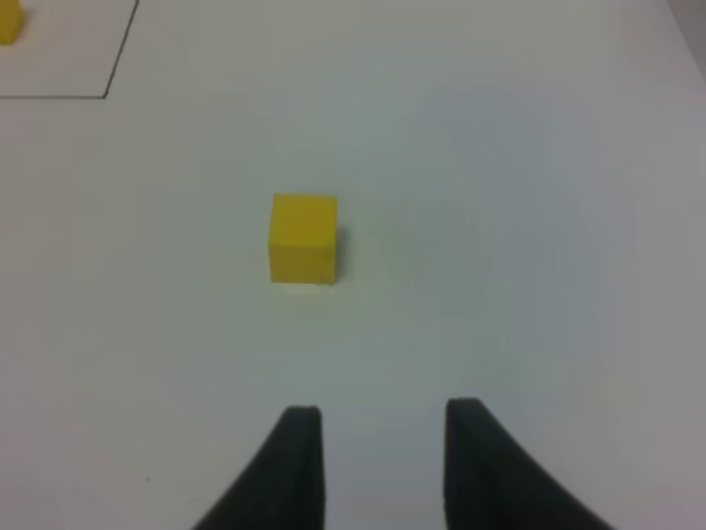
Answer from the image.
tool tip to the yellow block along axis	11 inches
the yellow block side relative to gripper (left/right)	Left
